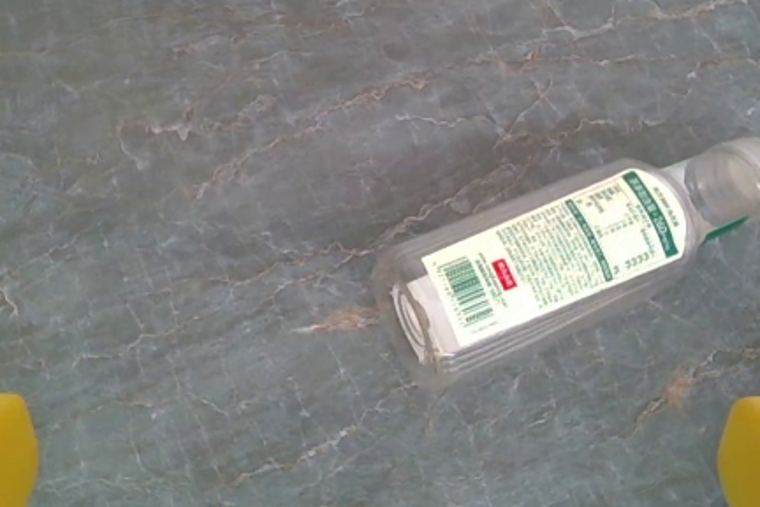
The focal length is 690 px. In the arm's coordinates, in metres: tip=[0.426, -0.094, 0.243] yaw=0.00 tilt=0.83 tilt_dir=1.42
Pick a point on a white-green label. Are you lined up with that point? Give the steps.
White-green label: pixel (572, 259)
Spot straight below the gripper: (296, 437)
Gap right in the image: about 0.105 m
Gap up in the image: about 0.066 m
Image right, in the arm's axes = (cos(yaw), sin(yaw)) = (cos(0.00), sin(0.00)) = (1.000, 0.000)
Image up, in the arm's axes = (-sin(yaw), cos(yaw)) = (0.000, 1.000)
Move = gap right * image right + gap up * image up = 0.105 * (1.000, 0.000) + 0.066 * (0.000, 1.000) = (0.105, 0.066) m
Goal = tip + move = (0.426, -0.094) + (0.105, 0.066) = (0.531, -0.028) m
Length of the move = sqrt(0.105^2 + 0.066^2) = 0.124 m
Lined up (within 0.02 m)? 0.124 >= 0.02, so no
